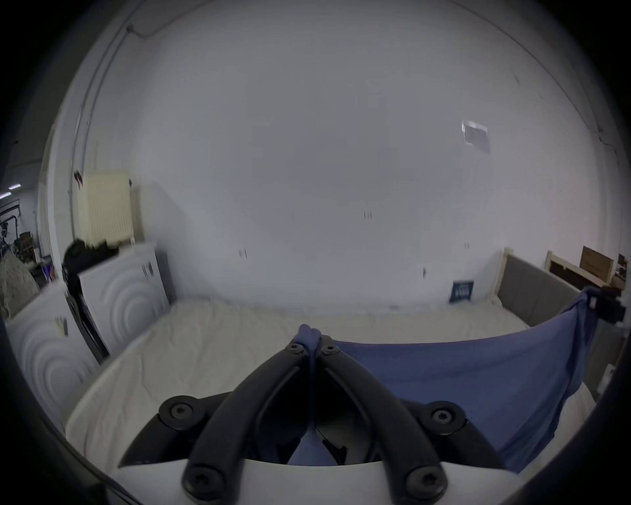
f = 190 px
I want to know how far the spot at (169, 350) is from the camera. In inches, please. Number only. 21.1
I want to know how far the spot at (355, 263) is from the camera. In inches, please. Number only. 36.4
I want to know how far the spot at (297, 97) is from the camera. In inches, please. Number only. 27.7
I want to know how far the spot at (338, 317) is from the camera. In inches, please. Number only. 33.7
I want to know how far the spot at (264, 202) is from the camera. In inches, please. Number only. 34.5
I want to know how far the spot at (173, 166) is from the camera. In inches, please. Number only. 33.5
